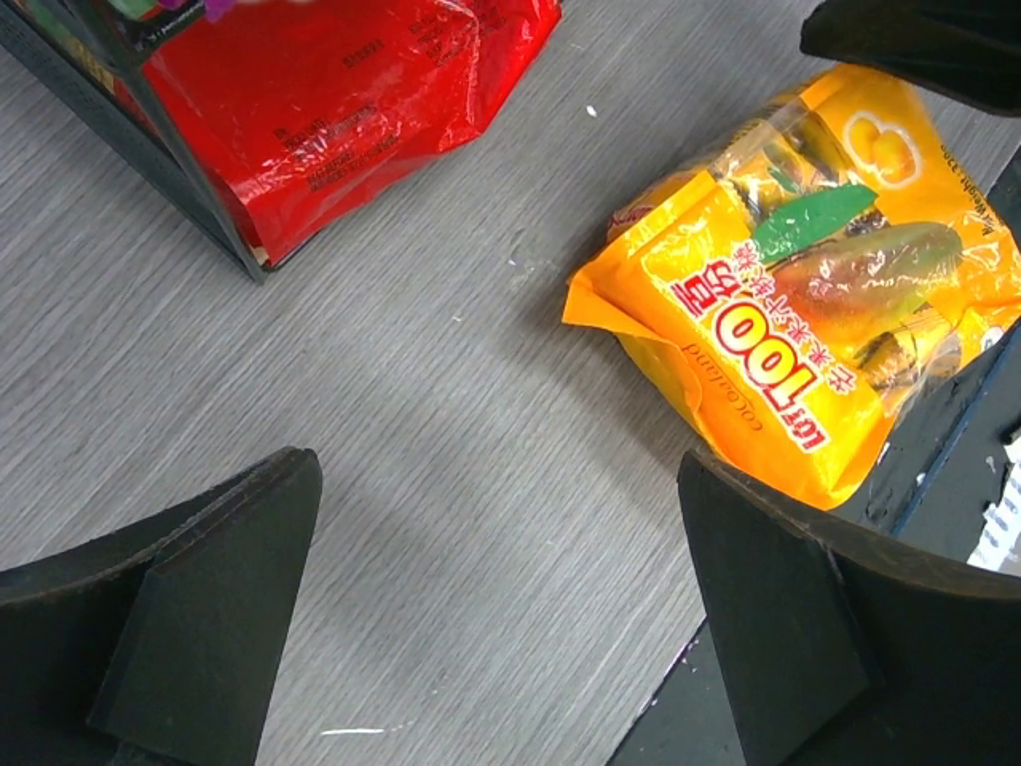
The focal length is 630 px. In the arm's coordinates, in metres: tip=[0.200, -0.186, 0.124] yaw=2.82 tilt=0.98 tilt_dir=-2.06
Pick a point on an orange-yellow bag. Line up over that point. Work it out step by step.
Orange-yellow bag: at (827, 264)
Where the gripper would land: (435, 452)
Offset right in the image ≈ 0.140 m
Offset up in the image ≈ 0.071 m
Image right, in the arm's axes = (cos(yaw), sin(yaw)) = (cos(2.82), sin(2.82)) = (-0.949, 0.316)
Image up, in the arm's axes = (-sin(yaw), cos(yaw)) = (-0.316, -0.949)
Move = offset right × image right + offset up × image up = 0.140 × (-0.949, 0.316) + 0.071 × (-0.316, -0.949) = (-0.155, -0.023) m
Goal = tip + move = (0.200, -0.186) + (-0.155, -0.023) = (0.045, -0.209) m
Length of the move = √((-0.155)² + (-0.023)²) = 0.157 m
Already lined up (within 0.02 m)? 0.157 ≥ 0.02, so no
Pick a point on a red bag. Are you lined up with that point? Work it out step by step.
Red bag: at (307, 104)
Where the gripper would land: (435, 452)
Offset right in the image ≈ -0.048 m
Offset up in the image ≈ 0.103 m
Image right, in the arm's axes = (cos(yaw), sin(yaw)) = (cos(2.82), sin(2.82)) = (-0.949, 0.316)
Image up, in the arm's axes = (-sin(yaw), cos(yaw)) = (-0.316, -0.949)
Move = offset right × image right + offset up × image up = -0.048 × (-0.949, 0.316) + 0.103 × (-0.316, -0.949) = (0.013, -0.113) m
Goal = tip + move = (0.200, -0.186) + (0.013, -0.113) = (0.213, -0.299) m
Length of the move = √(0.013² + (-0.113)²) = 0.114 m
Lined up (within 0.02 m)? 0.114 ≥ 0.02, so no
